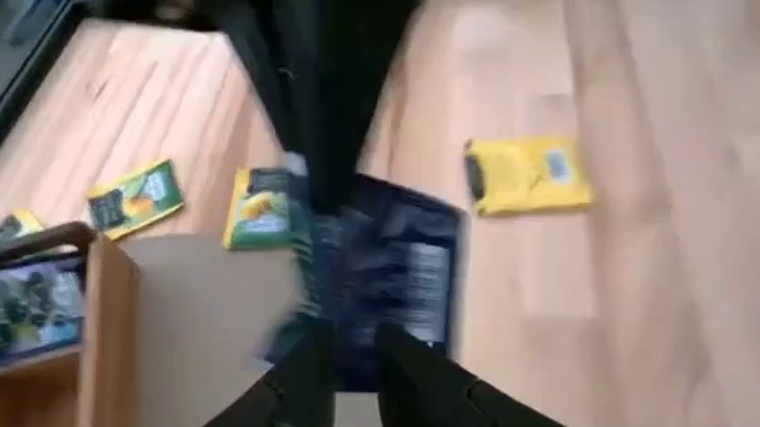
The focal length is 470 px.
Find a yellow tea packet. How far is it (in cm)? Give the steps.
Pixel: (133, 201)
Edges: (92, 218), (177, 185)
Size in the image = √((177 - 92)² + (218 - 185)²) = 91 px
Real size ≈ 7.6 cm
Depth = focal length × real size / size in the image = 470 × 7.6 / 91 = 39.3 cm
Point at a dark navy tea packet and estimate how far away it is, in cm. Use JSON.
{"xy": [378, 251], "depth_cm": 13.0}
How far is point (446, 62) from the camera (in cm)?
40.4
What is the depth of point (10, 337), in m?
0.27
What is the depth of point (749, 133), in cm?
31.4
